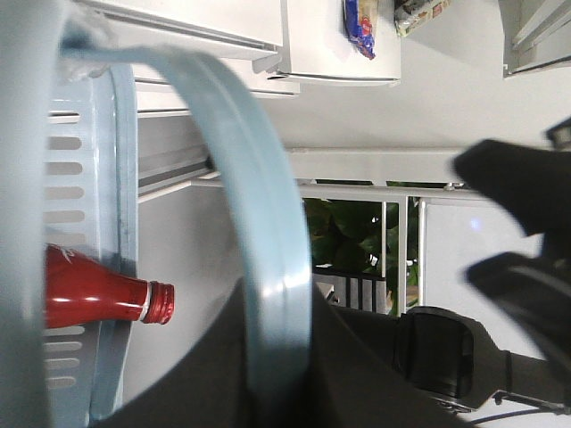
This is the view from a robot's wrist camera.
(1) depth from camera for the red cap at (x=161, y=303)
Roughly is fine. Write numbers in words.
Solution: thirty-one centimetres
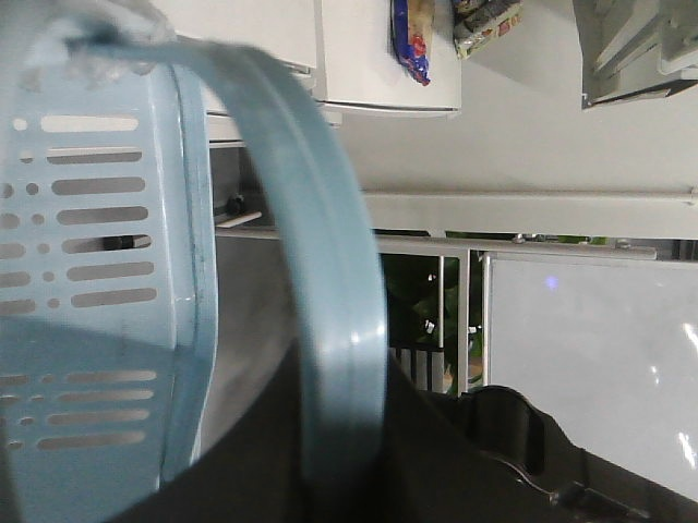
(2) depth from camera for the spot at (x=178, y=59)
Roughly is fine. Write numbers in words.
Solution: ten centimetres
